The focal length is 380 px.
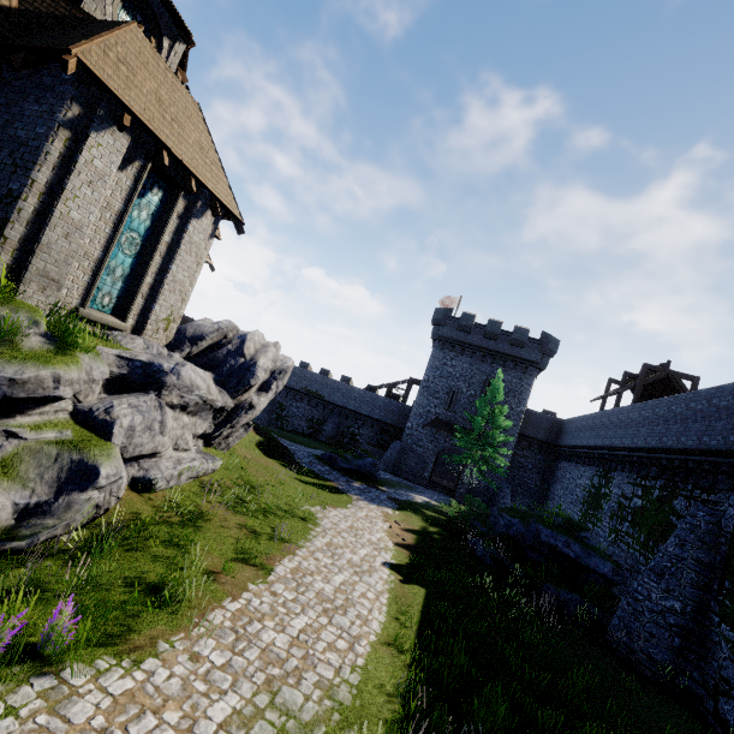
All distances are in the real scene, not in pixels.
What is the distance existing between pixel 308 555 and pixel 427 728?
18.6 ft

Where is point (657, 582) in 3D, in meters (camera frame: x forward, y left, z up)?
(13.29, -9.95, -7.39)

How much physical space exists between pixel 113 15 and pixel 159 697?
1889 centimetres

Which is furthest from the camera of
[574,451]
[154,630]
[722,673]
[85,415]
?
[574,451]

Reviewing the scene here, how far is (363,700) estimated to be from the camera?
664 cm

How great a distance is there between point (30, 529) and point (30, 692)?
347 centimetres

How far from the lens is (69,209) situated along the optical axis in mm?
9629

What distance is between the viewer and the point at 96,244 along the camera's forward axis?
422 inches

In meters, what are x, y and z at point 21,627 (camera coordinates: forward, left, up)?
(5.09, 4.63, -3.49)

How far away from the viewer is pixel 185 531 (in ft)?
31.6

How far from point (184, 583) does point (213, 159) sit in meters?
13.8

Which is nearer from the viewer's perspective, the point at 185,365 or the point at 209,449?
the point at 185,365

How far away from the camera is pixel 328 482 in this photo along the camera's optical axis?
22.4 metres

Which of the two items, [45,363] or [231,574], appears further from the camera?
[231,574]

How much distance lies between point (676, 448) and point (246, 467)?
18269mm

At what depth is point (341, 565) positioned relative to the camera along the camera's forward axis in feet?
38.6

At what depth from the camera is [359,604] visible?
9.83 meters

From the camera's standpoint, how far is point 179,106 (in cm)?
1269

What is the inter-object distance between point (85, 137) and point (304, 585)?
1253cm

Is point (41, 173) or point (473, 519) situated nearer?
point (41, 173)

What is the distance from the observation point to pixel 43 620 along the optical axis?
5646 mm

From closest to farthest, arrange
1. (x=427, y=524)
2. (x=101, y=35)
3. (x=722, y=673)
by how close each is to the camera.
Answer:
1. (x=101, y=35)
2. (x=722, y=673)
3. (x=427, y=524)

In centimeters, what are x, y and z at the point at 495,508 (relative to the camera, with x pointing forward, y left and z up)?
(2149, -714, -793)
